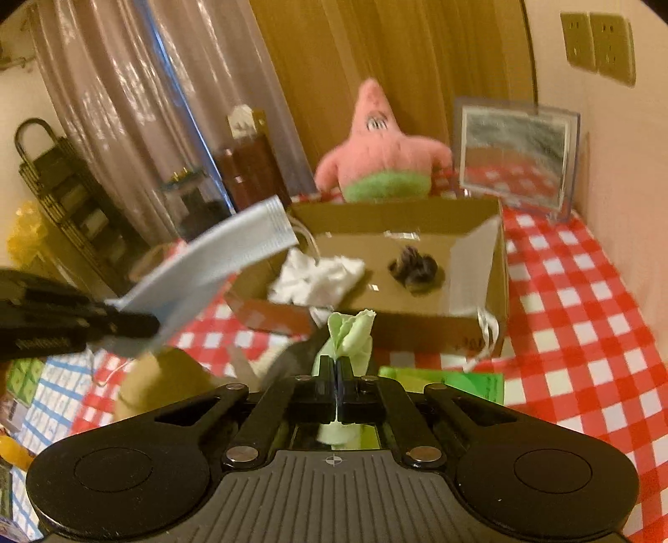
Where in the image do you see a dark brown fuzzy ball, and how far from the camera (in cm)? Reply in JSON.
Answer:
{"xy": [413, 267], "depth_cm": 37.9}

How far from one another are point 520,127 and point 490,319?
340 mm

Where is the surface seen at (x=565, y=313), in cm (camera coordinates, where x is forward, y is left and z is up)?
(29.0, -27.1, -2.9)

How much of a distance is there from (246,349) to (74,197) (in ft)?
7.254

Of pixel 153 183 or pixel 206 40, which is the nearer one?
pixel 206 40

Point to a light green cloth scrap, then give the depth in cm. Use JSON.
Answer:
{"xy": [351, 334], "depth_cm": 13.0}

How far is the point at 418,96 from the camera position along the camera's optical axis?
49.8 cm

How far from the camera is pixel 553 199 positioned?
38.1cm

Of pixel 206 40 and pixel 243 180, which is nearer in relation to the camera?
pixel 243 180

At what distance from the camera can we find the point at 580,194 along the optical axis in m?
0.387

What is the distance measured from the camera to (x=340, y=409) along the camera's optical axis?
9.1 cm

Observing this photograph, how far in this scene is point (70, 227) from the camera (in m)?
1.514

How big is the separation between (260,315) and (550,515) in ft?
1.239

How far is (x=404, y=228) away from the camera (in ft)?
1.535

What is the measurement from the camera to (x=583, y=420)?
204mm

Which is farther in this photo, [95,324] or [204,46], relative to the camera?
[204,46]

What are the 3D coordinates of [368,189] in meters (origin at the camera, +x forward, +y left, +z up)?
(0.483, -0.056, 0.161)

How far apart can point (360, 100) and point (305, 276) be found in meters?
0.354

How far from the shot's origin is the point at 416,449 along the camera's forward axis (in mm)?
57
